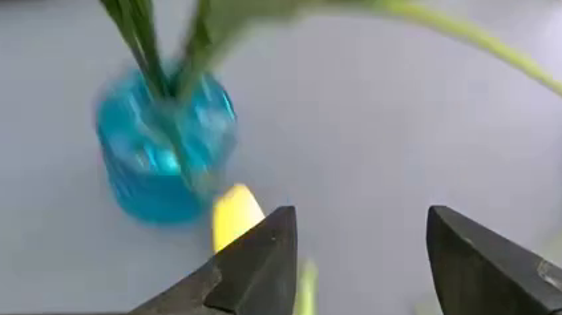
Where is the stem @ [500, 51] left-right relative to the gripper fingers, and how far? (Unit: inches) Right 6.8 inches
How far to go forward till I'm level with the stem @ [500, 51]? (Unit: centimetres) 35.7 centimetres
